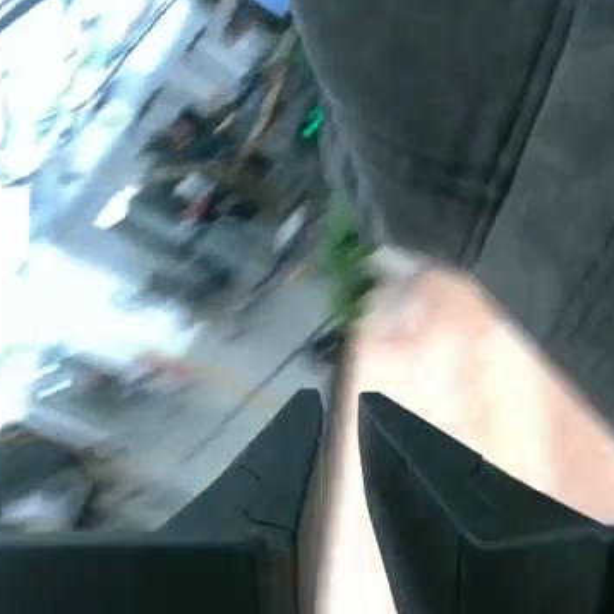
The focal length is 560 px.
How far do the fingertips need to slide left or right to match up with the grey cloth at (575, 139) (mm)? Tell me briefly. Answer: Best guess: 70mm to the right.
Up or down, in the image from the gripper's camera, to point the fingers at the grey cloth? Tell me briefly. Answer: Up, as the camera sees it.
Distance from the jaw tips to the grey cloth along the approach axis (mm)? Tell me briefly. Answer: Around 61mm to go.
